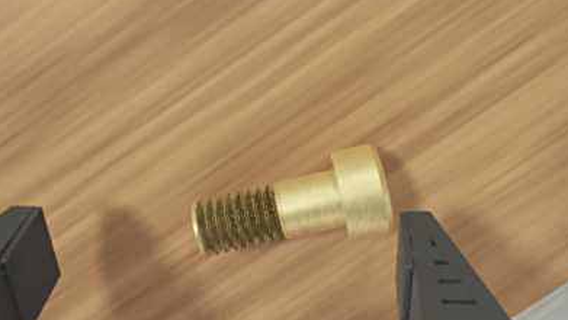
Can you measure the bolt at (301, 205) to point (411, 86)?
=> 3.4 cm
Camera distance of the bolt at (301, 205)?
=> 12.6 cm
Using depth, how far is point (42, 112) from point (560, 95)?
=> 10.7 cm
Please give distance of point (483, 143) from point (147, 297).
=> 8.1 cm
distance from camera to point (411, 86)?
=> 13.4 cm
Find the distance between point (233, 12) and point (345, 255).
=> 5.9 cm
